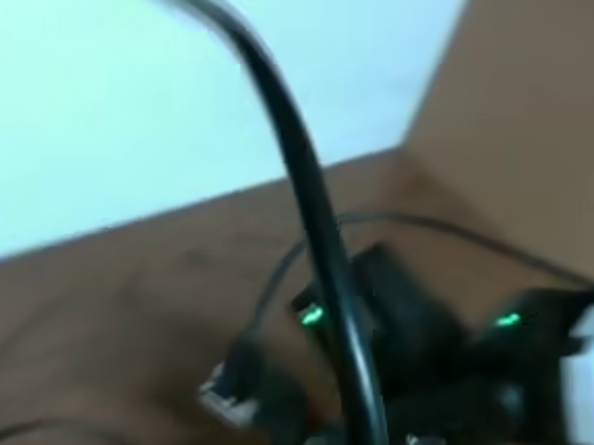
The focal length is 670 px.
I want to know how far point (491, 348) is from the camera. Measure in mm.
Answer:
around 325 mm
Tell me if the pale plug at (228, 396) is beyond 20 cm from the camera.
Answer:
yes
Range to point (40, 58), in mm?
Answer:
around 547 mm
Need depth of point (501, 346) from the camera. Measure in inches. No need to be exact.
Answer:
around 13 in
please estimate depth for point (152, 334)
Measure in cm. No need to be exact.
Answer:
around 64 cm
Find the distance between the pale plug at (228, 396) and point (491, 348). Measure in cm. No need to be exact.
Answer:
around 18 cm
